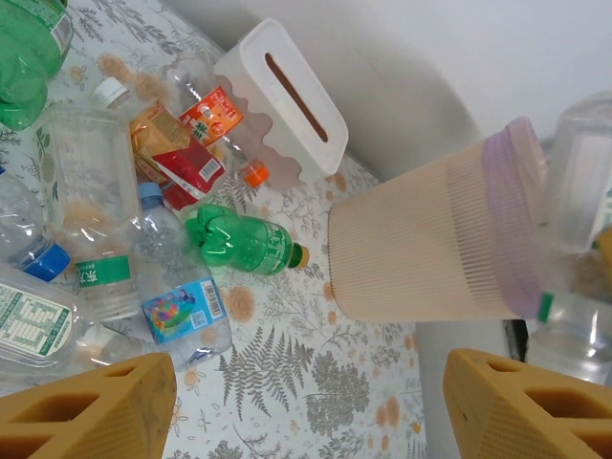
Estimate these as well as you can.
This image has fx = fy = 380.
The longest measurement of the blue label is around 6.1 cm.
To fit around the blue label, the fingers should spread 3.7 cm.
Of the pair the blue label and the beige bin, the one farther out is the beige bin.
